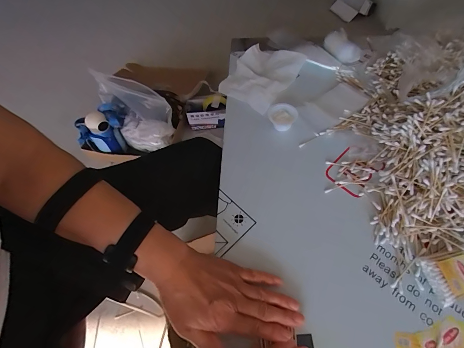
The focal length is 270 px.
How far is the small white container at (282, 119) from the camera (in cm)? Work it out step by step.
Edge pixels: (267, 114), (298, 114)
Actual size: about 5.8 cm
Size in pixels = 298 - 267 = 31 px
Depth = focal length * actual size / size in pixels = 270 * 5.8 / 31 = 50.5 cm
